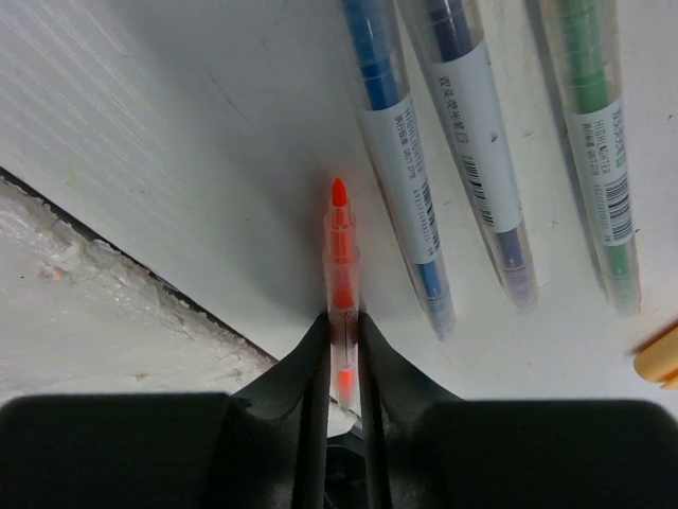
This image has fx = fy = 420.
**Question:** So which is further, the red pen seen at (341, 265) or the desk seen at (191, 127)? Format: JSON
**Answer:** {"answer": "red pen"}

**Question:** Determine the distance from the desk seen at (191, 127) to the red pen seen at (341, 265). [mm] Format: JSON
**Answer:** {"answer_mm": 51}

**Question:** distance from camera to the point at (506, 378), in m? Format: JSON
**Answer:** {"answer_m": 0.21}

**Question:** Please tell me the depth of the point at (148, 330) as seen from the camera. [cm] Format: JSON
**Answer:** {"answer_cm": 14}

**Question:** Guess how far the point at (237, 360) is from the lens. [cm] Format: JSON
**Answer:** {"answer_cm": 16}

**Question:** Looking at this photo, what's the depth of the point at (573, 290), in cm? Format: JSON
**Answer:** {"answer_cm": 14}

